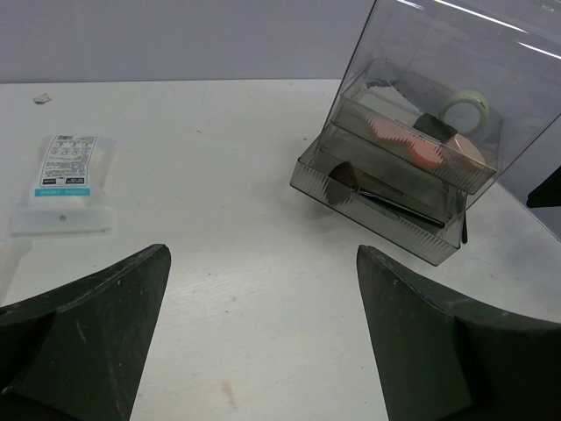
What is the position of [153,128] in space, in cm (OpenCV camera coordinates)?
(-20.8, -14.7, 59.3)

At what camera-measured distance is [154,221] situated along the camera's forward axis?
0.472 meters

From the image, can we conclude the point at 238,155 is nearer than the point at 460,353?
No

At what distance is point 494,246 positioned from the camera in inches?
23.81

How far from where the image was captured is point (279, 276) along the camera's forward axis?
0.463 meters

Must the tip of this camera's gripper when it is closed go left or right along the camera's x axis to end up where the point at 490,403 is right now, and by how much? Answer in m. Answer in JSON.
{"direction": "right", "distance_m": 0.045}

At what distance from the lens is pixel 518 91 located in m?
0.446

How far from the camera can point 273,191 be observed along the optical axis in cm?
56.4

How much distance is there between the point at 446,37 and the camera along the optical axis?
1.403 ft

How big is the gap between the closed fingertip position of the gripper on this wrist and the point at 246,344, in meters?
0.280

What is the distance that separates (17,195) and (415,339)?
0.521 m

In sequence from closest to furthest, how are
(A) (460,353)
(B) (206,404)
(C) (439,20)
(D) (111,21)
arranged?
(A) (460,353) < (B) (206,404) < (C) (439,20) < (D) (111,21)

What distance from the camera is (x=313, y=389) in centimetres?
37.9

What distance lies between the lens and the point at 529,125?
44.9cm

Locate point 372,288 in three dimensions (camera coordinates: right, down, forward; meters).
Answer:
(0.037, 0.028, 0.127)

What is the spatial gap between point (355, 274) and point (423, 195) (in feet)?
0.570

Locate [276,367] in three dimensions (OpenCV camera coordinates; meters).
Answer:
(0.003, 0.173, 0.385)

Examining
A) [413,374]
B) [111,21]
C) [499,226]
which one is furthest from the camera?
[499,226]

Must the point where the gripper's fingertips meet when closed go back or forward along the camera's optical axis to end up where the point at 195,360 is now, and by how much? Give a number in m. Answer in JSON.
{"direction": "forward", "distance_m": 0.221}

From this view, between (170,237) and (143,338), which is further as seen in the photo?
(170,237)

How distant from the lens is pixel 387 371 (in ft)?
0.364

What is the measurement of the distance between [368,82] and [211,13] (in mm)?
347

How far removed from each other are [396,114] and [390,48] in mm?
111

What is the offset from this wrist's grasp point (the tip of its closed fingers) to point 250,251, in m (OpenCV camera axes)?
(-0.027, 0.035, 0.328)

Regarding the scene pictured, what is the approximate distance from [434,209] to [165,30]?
1.853 ft

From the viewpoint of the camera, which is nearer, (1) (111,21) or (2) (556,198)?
(2) (556,198)

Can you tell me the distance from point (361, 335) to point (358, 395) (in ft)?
0.237
